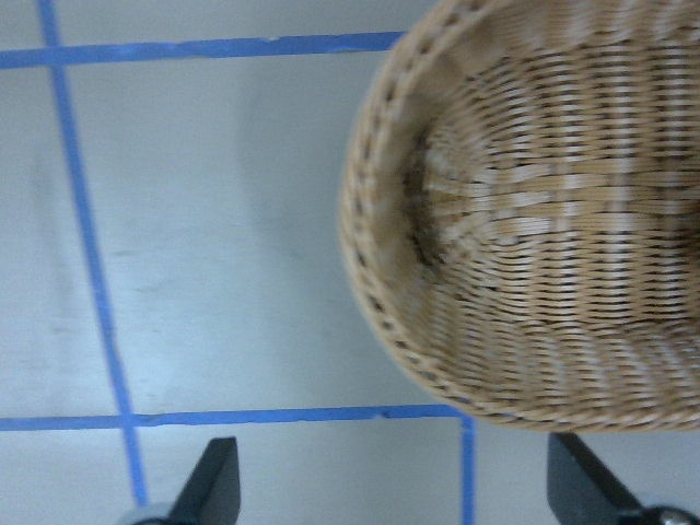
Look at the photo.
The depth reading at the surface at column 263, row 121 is 0.301 meters.
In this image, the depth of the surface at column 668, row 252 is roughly 0.314 meters.
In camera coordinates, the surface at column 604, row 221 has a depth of 0.308 meters.
